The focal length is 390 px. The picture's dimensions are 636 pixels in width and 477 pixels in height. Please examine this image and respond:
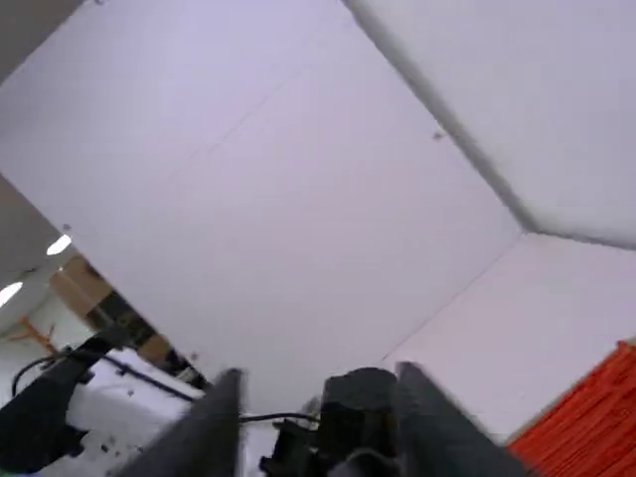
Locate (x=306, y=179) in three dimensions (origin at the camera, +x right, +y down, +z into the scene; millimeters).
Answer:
(-27, -134, 824)

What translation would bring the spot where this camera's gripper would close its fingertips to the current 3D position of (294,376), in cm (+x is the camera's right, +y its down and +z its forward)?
(-5.7, 26.7, 78.8)

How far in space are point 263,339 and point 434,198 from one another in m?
0.49

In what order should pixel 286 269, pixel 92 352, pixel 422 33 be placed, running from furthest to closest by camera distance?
pixel 286 269
pixel 422 33
pixel 92 352

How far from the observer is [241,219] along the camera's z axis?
824 millimetres

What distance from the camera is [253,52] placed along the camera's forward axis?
782 millimetres

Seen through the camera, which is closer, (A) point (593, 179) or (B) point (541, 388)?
(B) point (541, 388)

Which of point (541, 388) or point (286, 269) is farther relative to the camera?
point (286, 269)

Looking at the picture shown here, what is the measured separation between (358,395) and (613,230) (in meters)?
0.59

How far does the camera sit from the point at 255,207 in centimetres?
82.3

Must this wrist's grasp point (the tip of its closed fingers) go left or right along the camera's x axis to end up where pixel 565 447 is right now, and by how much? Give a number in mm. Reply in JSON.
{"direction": "right", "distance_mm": 275}

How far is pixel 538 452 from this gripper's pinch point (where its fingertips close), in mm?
481

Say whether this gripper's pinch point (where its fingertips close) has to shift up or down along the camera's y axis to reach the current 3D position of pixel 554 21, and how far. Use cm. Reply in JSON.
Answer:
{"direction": "up", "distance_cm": 30.3}

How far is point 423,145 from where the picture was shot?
0.84 meters

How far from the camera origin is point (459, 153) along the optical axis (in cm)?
84.8

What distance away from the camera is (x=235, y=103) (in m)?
0.79

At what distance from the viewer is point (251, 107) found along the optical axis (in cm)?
79.6

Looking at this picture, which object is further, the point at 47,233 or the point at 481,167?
the point at 47,233

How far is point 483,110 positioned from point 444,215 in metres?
0.23

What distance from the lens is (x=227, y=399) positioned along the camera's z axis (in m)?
0.09

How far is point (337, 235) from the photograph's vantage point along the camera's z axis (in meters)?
0.84

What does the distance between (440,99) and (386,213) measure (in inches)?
10.50

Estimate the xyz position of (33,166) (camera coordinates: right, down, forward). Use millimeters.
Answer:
(-577, -155, 778)

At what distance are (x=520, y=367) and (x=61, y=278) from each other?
263.8 cm

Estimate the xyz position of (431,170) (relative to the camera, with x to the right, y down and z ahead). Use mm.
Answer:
(245, -158, 847)

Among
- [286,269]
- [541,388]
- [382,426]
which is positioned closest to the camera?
[382,426]
